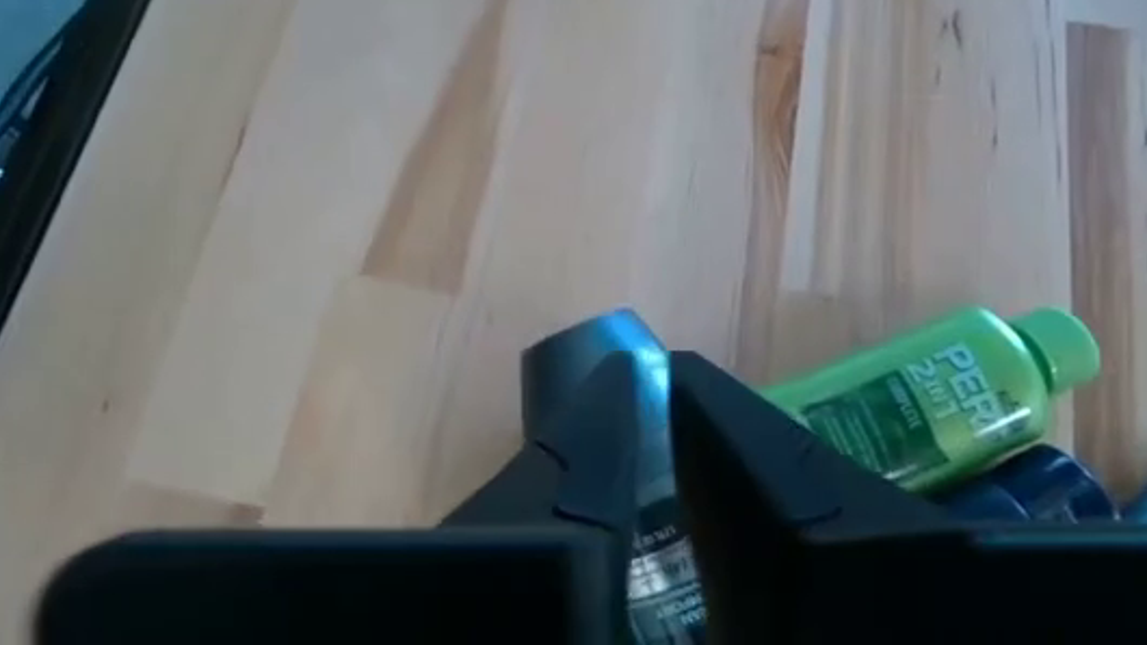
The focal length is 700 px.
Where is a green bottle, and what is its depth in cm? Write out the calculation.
Pixel: (933, 403)
Opposite edges: (913, 329), (972, 473)
Size in the image = sqrt((972 - 913)^2 + (473 - 329)^2) = 156 px
Physical size: about 3.8 cm
Distance from the camera = focal length * physical size / size in the image = 700 * 3.8 / 156 = 17.1 cm
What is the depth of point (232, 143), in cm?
22.2
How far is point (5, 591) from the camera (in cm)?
18.2
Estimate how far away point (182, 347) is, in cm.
20.2
